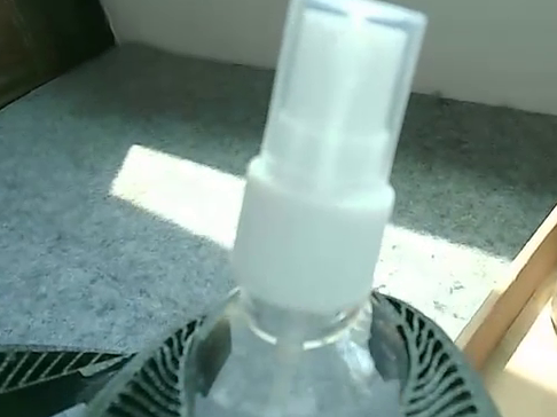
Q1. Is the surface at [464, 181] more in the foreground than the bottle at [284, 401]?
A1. no

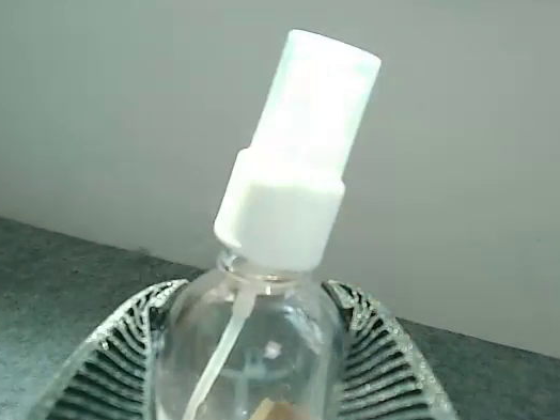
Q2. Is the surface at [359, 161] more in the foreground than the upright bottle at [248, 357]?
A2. no

